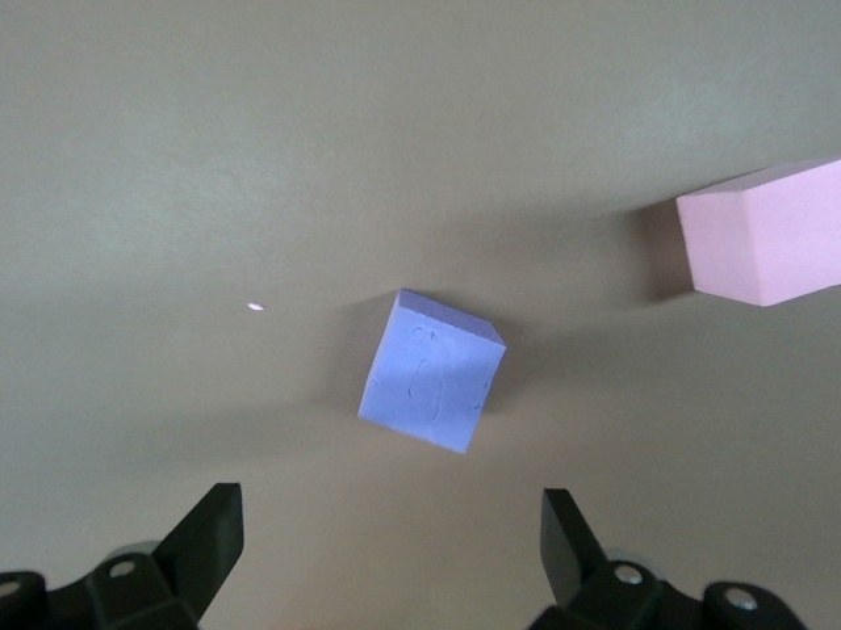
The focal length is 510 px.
Which direction and how far sideways to align the fingertips with the pink block at x=760, y=230? Reply in plain English.
Answer:
17 cm right to line up with the pink block at x=760, y=230.
What left/right and up/down correction puts the light blue block at x=436, y=361 dead ahead of the jaws? Answer in a sentence.
Answer:
Slide 2 cm right and 3 cm up.
Would the hand remain short of the light blue block at x=436, y=361 following a 18 cm forward move along its axis? Return a boolean.
Answer:
false
How far in front of the end effector tip, along its axis, is the pink block at x=760, y=230? Tell me briefly.
Answer:
9 cm along the approach axis.
